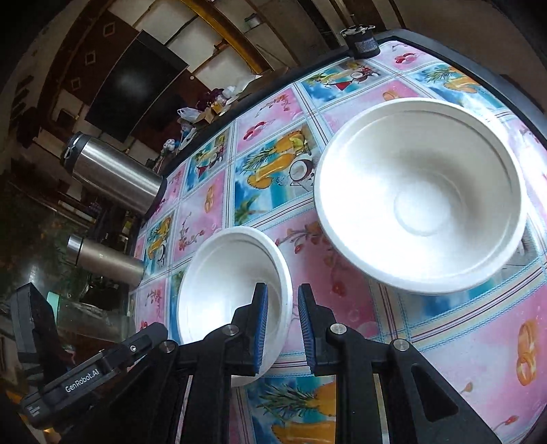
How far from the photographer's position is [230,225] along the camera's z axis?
0.837 ft

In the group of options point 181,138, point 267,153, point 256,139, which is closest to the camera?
point 267,153

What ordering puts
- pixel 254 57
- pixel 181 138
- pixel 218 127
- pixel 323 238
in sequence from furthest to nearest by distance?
pixel 181 138
pixel 254 57
pixel 218 127
pixel 323 238

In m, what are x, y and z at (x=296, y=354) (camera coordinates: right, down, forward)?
(0.014, 0.097, 0.151)

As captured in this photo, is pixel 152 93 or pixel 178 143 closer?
pixel 152 93

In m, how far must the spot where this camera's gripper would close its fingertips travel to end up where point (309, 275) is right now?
0.051

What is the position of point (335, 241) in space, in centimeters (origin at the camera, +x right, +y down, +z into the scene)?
(3.2, 0.4, 11.6)

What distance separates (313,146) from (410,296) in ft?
0.630

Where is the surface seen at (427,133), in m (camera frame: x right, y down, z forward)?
(0.120, -0.083, 0.125)

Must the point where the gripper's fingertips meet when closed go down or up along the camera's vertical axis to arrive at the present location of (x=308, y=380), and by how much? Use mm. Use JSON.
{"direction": "down", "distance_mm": 79}

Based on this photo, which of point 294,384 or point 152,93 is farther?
point 152,93

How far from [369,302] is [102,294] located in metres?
2.478

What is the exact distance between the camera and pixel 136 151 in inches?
83.21

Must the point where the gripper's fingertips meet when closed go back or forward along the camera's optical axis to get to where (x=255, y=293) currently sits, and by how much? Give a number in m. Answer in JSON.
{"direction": "back", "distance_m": 0.018}

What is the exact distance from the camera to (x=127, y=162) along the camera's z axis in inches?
15.17

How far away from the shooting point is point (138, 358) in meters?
0.119

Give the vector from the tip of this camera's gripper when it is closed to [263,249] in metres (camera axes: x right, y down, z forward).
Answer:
(-0.012, -0.026, 0.024)

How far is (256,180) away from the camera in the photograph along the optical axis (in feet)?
0.862

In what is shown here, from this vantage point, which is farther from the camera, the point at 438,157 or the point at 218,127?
the point at 218,127

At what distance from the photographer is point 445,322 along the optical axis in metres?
0.101

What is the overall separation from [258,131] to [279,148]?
0.081 meters

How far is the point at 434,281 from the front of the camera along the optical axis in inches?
3.05

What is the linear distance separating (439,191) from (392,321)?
109mm

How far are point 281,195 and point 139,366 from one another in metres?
0.205

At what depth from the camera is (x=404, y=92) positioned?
0.182m

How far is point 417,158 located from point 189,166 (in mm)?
443

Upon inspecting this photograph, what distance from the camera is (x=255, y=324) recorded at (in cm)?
8.6
